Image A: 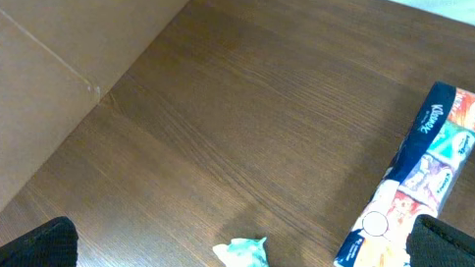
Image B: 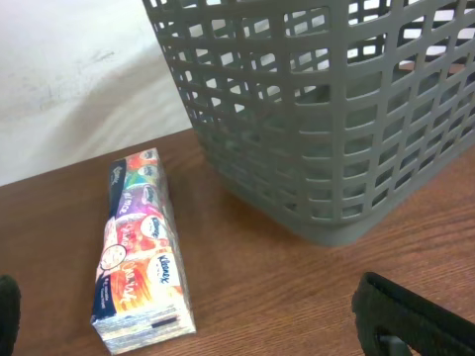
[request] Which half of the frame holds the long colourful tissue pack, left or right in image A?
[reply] right
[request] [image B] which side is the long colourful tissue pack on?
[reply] left
